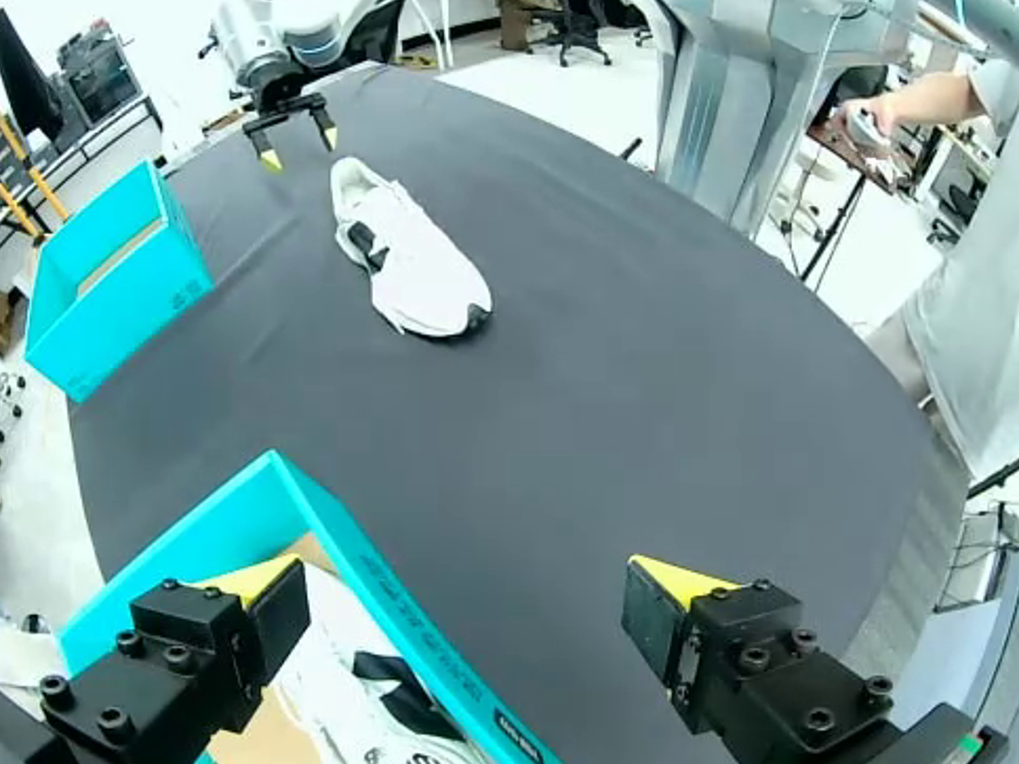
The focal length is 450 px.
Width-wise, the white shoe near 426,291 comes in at 9.4 cm.
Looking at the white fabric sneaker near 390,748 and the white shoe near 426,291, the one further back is the white shoe.
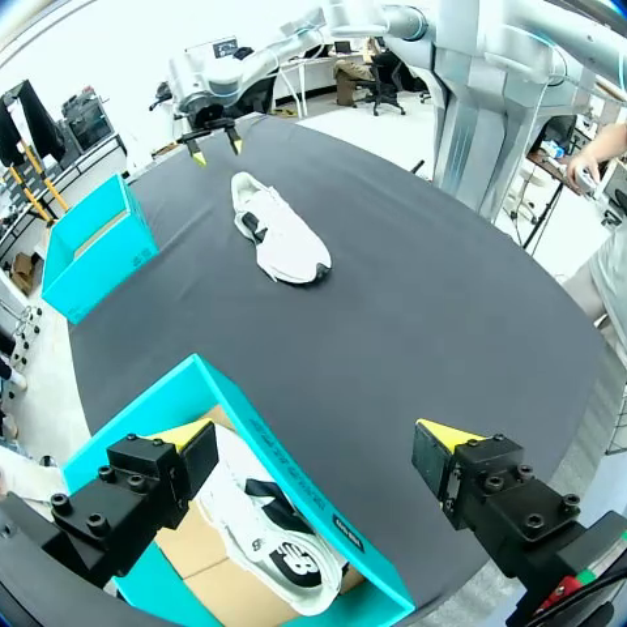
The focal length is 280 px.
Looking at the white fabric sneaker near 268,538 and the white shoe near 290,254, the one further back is the white shoe.
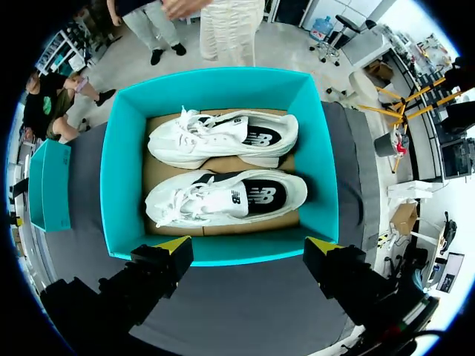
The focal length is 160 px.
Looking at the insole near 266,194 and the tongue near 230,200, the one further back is the insole.
